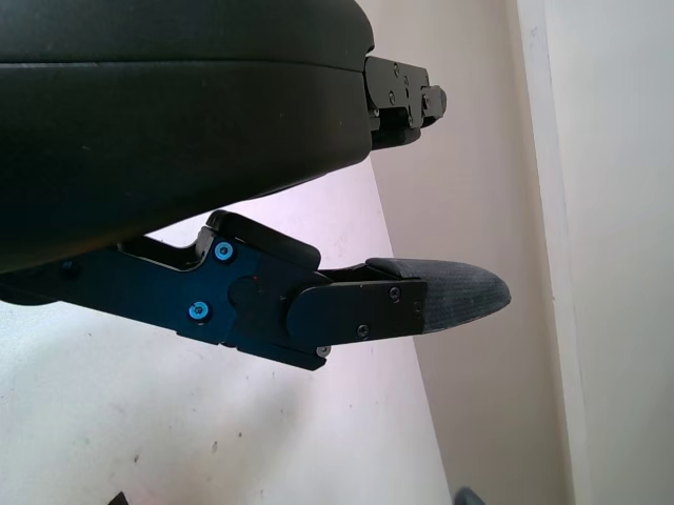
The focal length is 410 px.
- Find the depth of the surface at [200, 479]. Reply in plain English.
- Along the camera's viewing axis, the surface at [200, 479] is 0.233 m out.
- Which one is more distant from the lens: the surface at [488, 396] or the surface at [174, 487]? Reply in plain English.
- Of the pair the surface at [488, 396] and the surface at [174, 487], the one farther out is the surface at [488, 396].
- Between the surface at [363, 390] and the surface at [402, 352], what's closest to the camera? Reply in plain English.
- Between the surface at [363, 390] and the surface at [402, 352], the lens is nearest to the surface at [363, 390].
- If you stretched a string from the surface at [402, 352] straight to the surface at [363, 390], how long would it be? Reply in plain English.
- The segment joining the surface at [402, 352] and the surface at [363, 390] has a length of 0.178 m.
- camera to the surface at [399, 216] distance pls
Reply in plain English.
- In this image, the depth of the surface at [399, 216] is roughly 0.623 m.
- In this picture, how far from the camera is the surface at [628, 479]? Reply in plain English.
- The estimated depth of the surface at [628, 479] from the camera is 0.672 m.
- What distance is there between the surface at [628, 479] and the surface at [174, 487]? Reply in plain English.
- A string stretched from the surface at [628, 479] to the surface at [174, 487] would measure 0.769 m.
